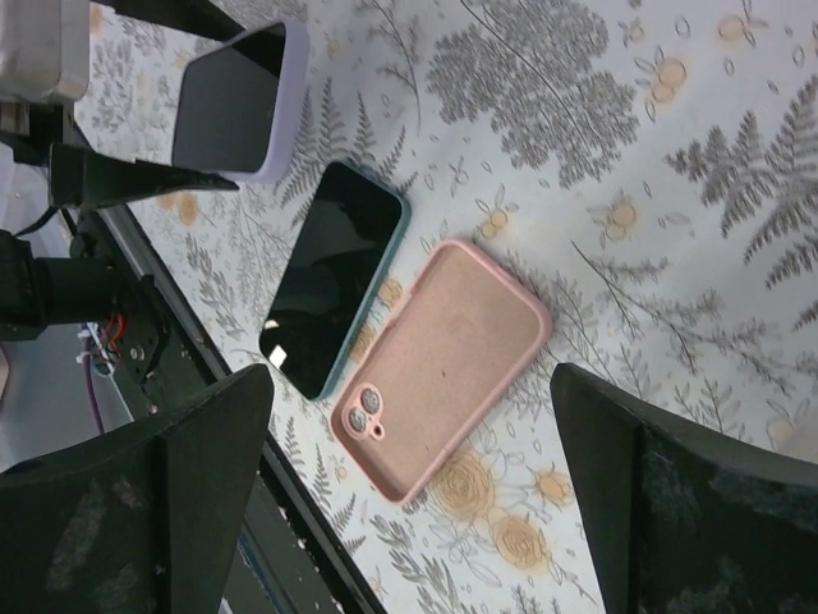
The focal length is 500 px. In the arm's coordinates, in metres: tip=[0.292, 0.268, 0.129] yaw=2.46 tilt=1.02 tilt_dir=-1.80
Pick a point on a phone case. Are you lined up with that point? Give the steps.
Phone case: at (467, 329)
Going straight down, the gripper lands at: (541, 353)
Gap right in the picture ≈ -0.042 m
Gap up in the picture ≈ 0.011 m
Picture right, in the arm's axes = (cos(yaw), sin(yaw)) = (cos(2.46), sin(2.46)) = (-0.777, 0.630)
Picture up, in the arm's axes = (-sin(yaw), cos(yaw)) = (-0.630, -0.777)
Move = gap right * picture right + gap up * picture up = -0.042 * (-0.777, 0.630) + 0.011 * (-0.630, -0.777) = (0.026, -0.035) m
Target = tip + move = (0.292, 0.268) + (0.026, -0.035) = (0.318, 0.233) m
Length of the move = sqrt(0.026^2 + (-0.035)^2) = 0.044 m
Lined up (within 0.02 m)? 0.044 >= 0.02, so no
